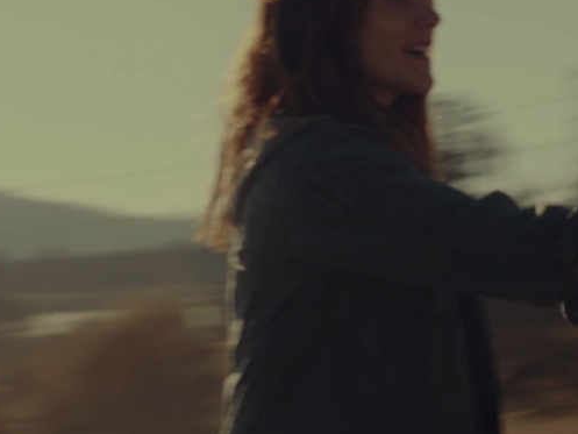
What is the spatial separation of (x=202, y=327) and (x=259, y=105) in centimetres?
1811

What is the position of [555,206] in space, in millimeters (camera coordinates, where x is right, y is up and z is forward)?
(301, 12, 2400)

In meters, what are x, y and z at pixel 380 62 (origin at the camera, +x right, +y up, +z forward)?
(0.11, 0.19, 2.66)

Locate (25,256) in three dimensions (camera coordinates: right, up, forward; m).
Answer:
(-3.64, -0.54, 30.11)

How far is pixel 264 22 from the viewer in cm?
274

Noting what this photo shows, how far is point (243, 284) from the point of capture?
2.67m

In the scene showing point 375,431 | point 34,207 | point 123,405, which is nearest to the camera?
point 375,431

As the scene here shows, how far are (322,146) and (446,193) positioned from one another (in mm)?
178

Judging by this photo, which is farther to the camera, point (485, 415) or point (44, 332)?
point (44, 332)

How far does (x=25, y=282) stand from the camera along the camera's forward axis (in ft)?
96.7

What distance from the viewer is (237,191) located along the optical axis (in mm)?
2680

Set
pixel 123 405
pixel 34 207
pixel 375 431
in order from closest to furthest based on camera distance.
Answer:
pixel 375 431 < pixel 123 405 < pixel 34 207

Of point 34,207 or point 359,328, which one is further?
point 34,207

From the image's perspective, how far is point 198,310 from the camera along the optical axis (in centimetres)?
2133

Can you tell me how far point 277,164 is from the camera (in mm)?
2587

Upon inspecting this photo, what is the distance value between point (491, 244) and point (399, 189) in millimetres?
150

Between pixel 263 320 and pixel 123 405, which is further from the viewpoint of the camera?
pixel 123 405

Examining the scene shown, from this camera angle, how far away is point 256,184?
8.61ft

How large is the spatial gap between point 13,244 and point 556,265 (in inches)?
1089

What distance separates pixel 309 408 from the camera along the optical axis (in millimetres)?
2485

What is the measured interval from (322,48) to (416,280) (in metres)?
0.38

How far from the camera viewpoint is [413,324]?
2.52 meters

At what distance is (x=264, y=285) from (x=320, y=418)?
20 centimetres
